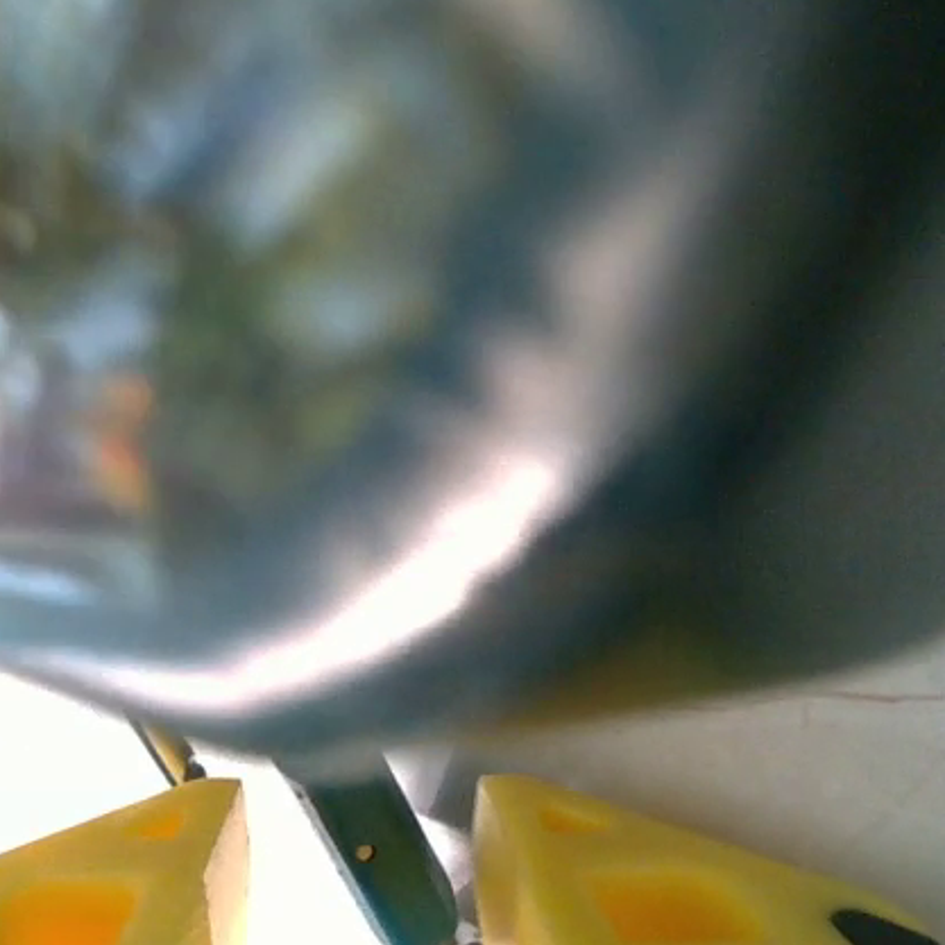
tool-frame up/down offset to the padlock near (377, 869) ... Down by 0.7 cm
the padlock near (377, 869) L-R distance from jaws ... Right by 0.2 cm
